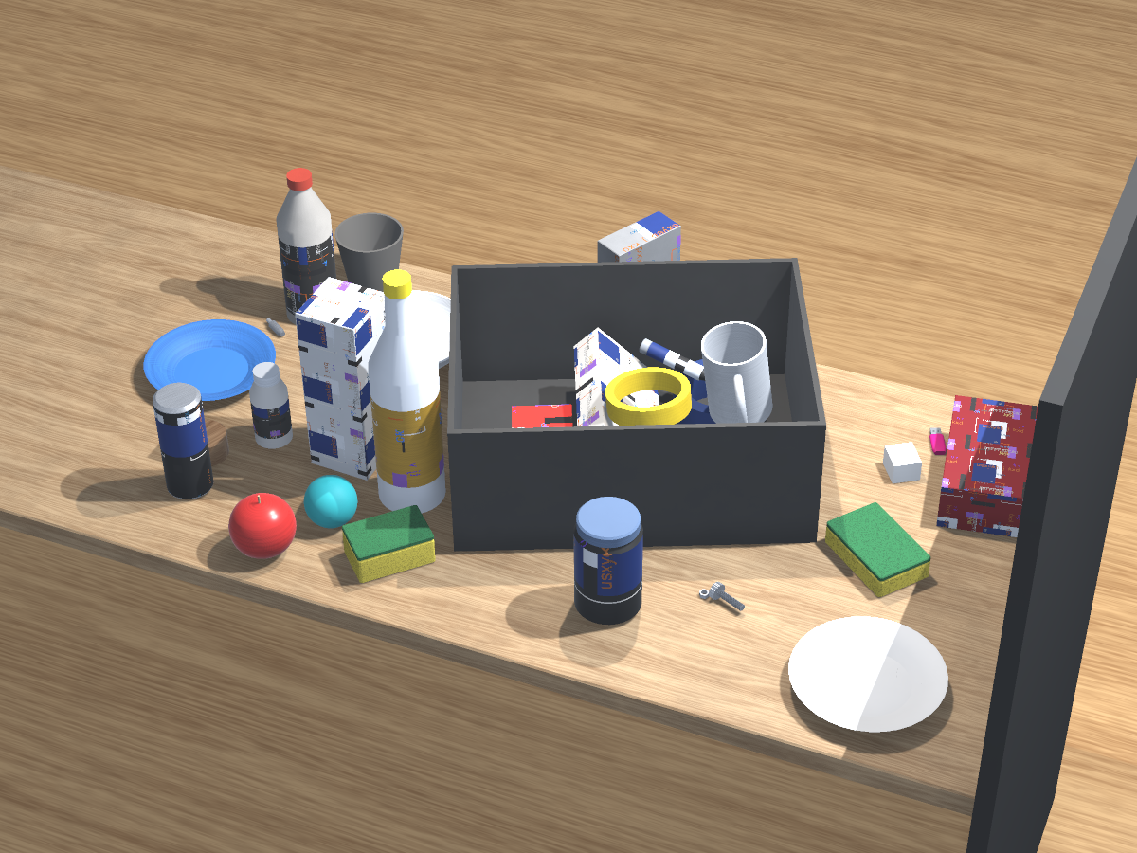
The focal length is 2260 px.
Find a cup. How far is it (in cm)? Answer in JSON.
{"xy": [369, 247], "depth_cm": 286.9}
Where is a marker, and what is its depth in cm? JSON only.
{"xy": [672, 359], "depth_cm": 263.2}
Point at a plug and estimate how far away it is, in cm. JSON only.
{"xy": [937, 442], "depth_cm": 261.1}
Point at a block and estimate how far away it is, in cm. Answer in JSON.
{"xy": [902, 462], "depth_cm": 255.2}
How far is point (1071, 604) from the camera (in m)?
2.484
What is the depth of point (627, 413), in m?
2.474
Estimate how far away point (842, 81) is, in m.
4.458
